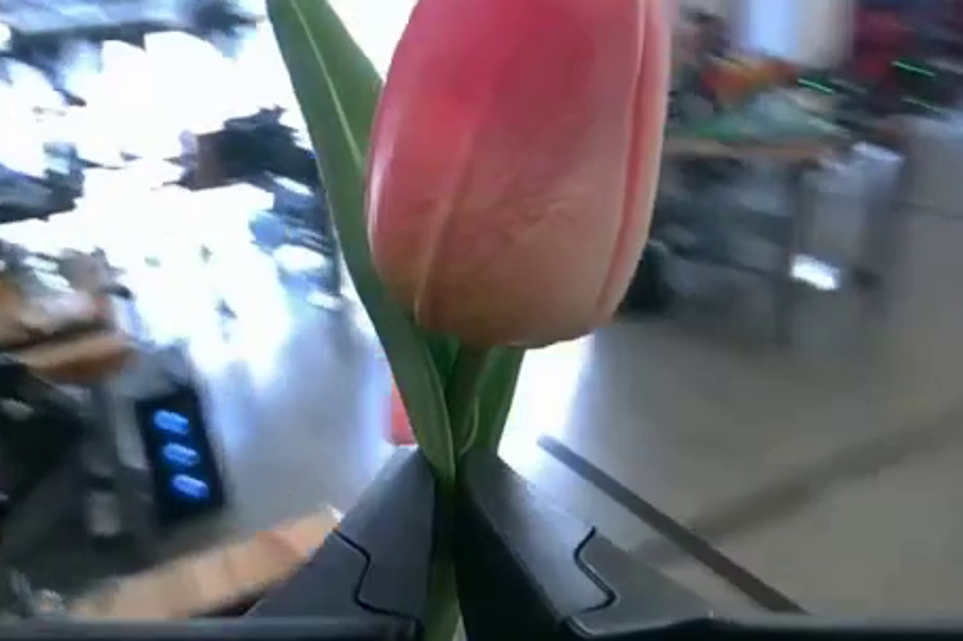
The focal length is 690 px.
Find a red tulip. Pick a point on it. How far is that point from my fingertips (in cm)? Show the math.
Where the fingertips would meet: pixel (454, 481), depth ≈ 10.9 cm
Red tulip: pixel (525, 94), depth ≈ 8.3 cm
Ahead = object depth − fingertip depth = 8.3 − 10.9 = -2.6 cm
Right of the fingertips ≈ 0.6 cm
Down from the fingertips ≈ -5.1 cm
Distance = √(ahead² + right² + down²) = √((-2.6)² + 0.6² + (-5.1)²) = 5.8 cm
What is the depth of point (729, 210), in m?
2.955
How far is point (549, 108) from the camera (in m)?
0.083
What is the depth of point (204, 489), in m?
2.216
